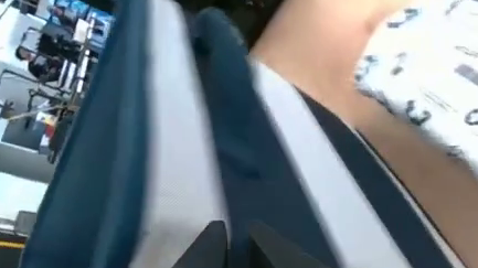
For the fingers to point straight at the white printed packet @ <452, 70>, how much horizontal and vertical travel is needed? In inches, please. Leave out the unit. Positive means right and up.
(6.4, 1.4)
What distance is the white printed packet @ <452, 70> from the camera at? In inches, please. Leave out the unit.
9.5
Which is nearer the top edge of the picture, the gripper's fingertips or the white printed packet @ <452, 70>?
the white printed packet @ <452, 70>
